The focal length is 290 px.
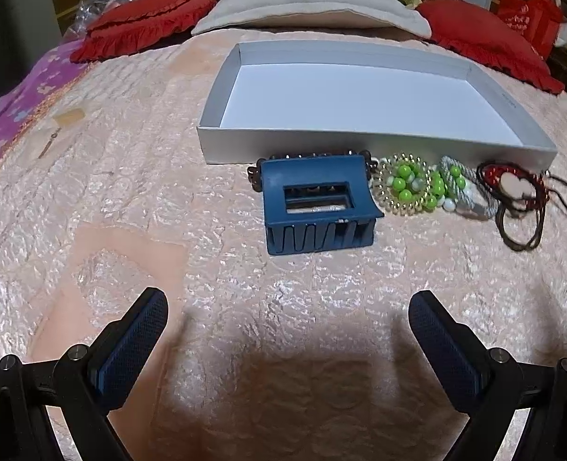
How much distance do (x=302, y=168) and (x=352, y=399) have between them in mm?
127

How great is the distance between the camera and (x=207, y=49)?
1.187 feet

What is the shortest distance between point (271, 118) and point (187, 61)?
7.81 inches

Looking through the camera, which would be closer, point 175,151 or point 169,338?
point 169,338

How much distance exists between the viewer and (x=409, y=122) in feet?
0.792

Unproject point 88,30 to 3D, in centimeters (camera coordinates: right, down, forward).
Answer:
(-45.1, -44.6, 43.0)

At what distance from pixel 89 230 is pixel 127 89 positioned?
243 millimetres

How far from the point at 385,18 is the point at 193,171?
0.428 metres

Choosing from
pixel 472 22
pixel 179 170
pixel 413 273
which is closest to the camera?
pixel 413 273

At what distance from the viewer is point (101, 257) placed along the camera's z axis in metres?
0.160

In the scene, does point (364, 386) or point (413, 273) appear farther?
point (413, 273)

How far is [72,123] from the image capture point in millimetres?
274

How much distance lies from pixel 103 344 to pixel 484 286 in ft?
0.620

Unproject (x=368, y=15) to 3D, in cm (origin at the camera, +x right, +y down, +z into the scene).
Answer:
(14.2, -35.8, 37.2)

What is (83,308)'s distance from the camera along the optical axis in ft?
0.452

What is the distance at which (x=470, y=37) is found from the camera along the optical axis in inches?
15.39

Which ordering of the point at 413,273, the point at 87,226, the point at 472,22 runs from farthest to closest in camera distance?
the point at 472,22 → the point at 87,226 → the point at 413,273

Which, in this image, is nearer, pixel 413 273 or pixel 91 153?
pixel 413 273

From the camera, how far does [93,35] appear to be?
41.6 cm

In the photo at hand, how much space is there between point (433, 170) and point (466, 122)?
11.2 cm

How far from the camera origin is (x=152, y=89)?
11.48 inches

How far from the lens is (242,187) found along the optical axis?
7.70 inches

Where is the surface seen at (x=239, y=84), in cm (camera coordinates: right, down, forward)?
(-5.0, -16.2, 29.2)
